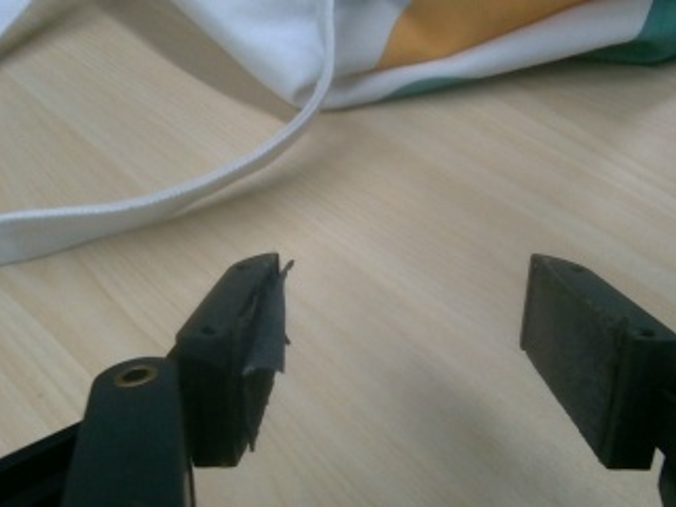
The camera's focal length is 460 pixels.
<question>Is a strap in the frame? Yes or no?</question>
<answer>Yes</answer>
